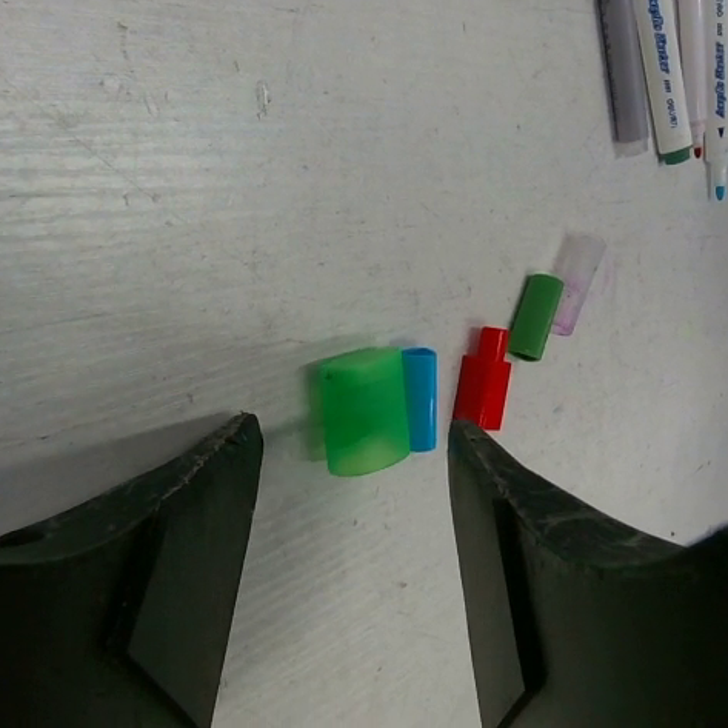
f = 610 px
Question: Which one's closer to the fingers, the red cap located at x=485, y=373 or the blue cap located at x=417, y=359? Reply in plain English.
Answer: The answer is the blue cap.

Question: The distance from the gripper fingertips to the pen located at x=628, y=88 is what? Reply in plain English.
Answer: 7.2 inches from the fingertips.

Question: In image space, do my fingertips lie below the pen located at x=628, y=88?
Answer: Yes.

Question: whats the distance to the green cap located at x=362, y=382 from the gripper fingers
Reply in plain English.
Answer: The gap is 0.6 inches.

